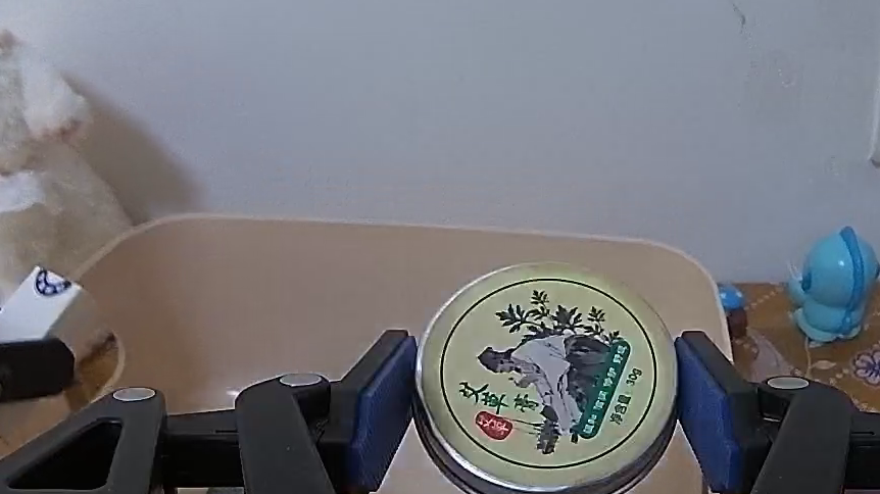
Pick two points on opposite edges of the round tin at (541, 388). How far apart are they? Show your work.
True span ≈ 4.4 cm
Opposite edges: (416, 384), (675, 394)
Span in pixels = √((675 - 416)² + (394 - 384)²) = 259 px
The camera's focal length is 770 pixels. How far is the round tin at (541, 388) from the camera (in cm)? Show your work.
Distance = focal length × true span / span in pixels = 770 × 4.4 / 259 = 13.1 cm
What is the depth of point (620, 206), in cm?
48.4
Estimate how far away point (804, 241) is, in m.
0.483
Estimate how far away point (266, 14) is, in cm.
44.4
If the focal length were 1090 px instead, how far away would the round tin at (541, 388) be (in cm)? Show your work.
Distance = focal length × true span / span in pixels = 1090 × 4.4 / 259 = 18.5 cm
